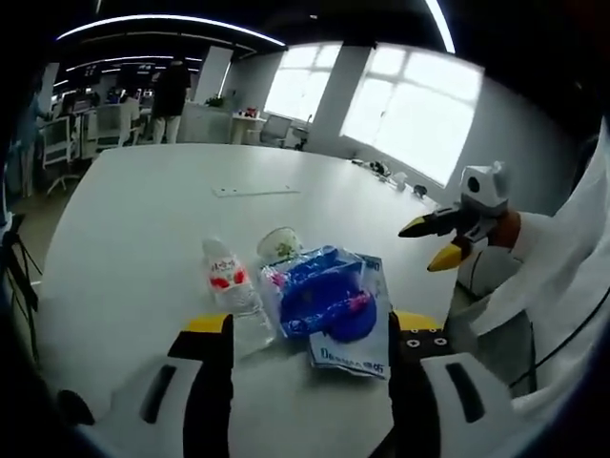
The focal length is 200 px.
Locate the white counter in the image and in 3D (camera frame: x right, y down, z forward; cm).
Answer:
(142,211), at (-36.1, -3.4, 31.8)

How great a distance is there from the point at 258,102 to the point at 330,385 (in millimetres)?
5269

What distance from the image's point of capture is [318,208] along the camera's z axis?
0.603m

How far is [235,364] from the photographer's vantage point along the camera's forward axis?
0.175 metres

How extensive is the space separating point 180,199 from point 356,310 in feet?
1.446

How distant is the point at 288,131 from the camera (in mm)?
2932

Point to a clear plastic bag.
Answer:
(313, 293)

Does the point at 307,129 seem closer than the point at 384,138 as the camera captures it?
No

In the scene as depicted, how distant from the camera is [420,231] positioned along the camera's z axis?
0.271 metres

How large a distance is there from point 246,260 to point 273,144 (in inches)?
116.11

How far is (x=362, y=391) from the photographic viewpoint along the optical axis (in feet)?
0.600

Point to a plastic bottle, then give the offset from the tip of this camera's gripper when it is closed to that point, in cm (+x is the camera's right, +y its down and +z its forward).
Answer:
(229, 291), offset (-9.0, 2.2, 8.1)

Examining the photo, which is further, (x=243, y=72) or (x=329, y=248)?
(x=243, y=72)

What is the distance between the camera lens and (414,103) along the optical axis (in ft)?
6.576

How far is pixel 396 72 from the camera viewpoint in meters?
2.021

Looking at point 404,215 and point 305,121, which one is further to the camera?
point 305,121

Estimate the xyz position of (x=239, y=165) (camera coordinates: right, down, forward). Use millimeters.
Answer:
(-277, -239, 720)

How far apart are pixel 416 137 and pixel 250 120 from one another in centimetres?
266.0

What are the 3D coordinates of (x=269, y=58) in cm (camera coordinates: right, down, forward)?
(-105.7, -425.3, 366.9)

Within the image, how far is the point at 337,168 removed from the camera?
1236mm

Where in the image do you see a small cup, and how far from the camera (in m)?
(279,243), 0.307 m
